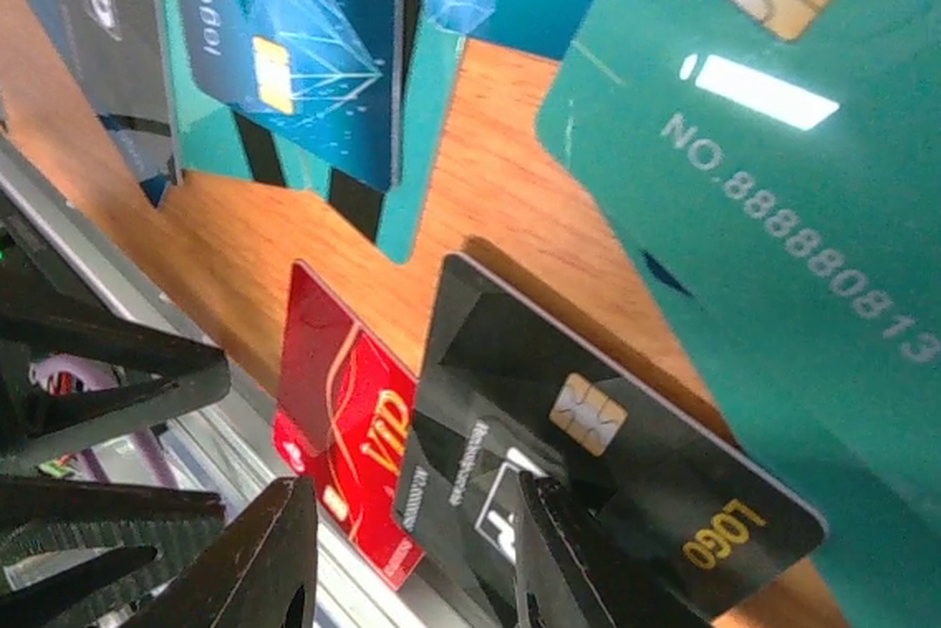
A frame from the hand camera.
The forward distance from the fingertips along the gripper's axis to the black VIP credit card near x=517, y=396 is 6 millimetres.
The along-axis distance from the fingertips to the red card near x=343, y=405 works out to 44 millimetres.
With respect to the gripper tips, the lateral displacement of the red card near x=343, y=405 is 16 millimetres to the left.
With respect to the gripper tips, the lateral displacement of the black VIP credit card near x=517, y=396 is 15 millimetres to the right.
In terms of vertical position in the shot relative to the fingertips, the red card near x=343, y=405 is further up.
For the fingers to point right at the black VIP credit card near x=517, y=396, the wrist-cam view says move up.
